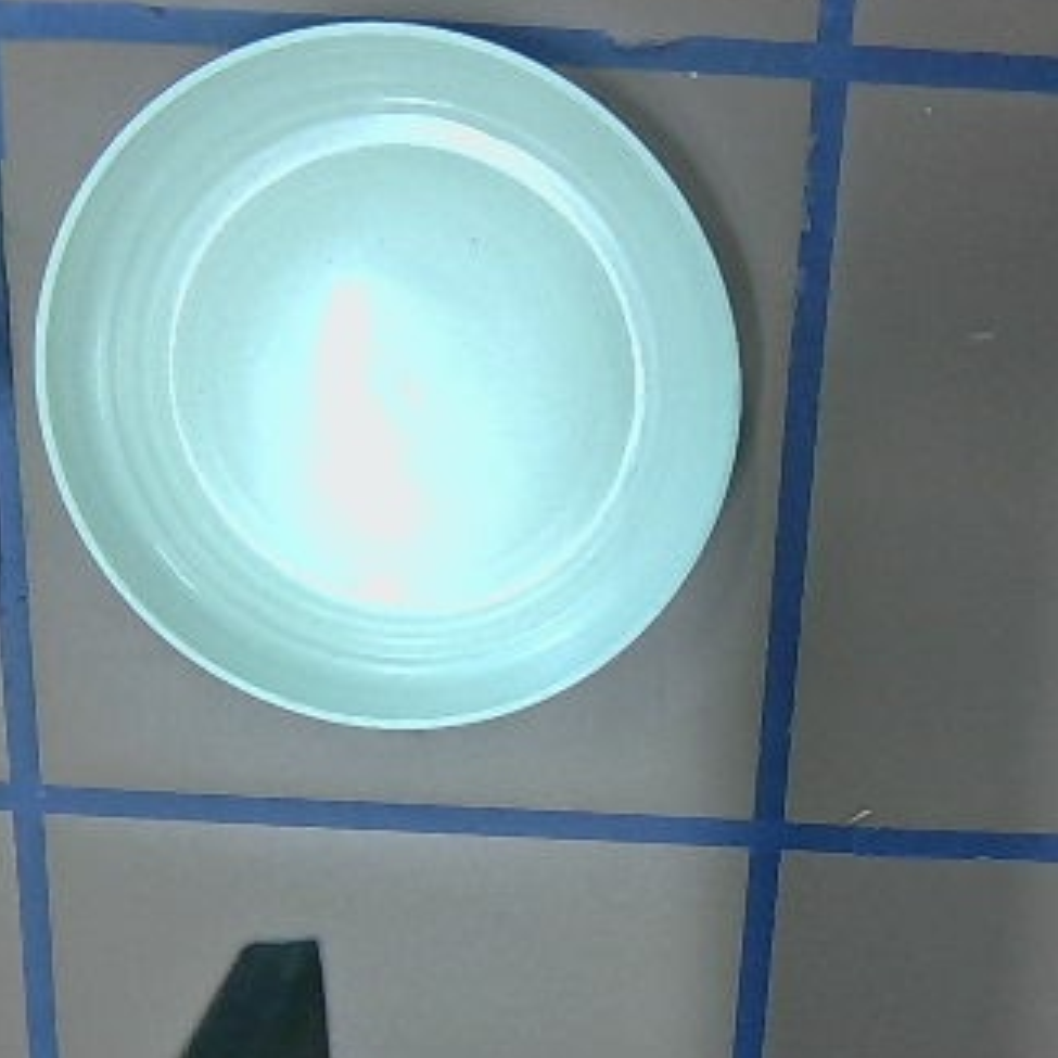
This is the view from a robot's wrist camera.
Operator: So how far away from us is the plate @ (389, 343) in this picture in cm? Return JSON.
Robot: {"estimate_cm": 44.1}
Operator: Could you tell me the width of the plate @ (389, 343) in cm? Return JSON.
Robot: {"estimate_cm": 19.6}
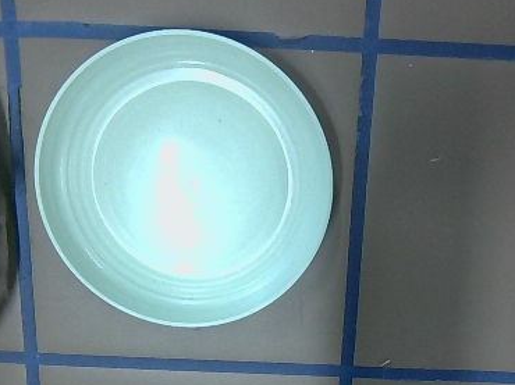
Operator: So how far away from us is the plate @ (185, 171) in this picture in cm? Return JSON.
Robot: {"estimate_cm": 44.8}
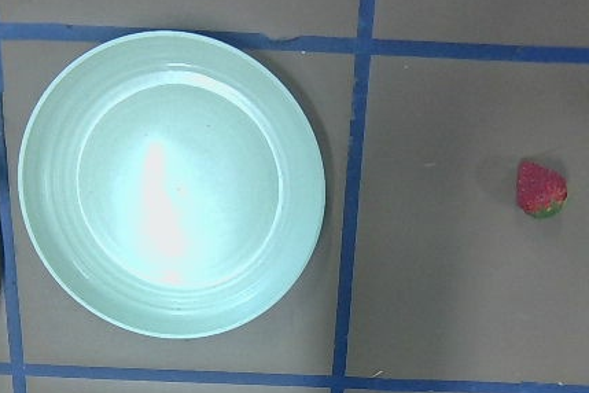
Operator: So how far away from us is the plate @ (173, 169) in this picture in cm? Return JSON.
Robot: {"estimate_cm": 42.8}
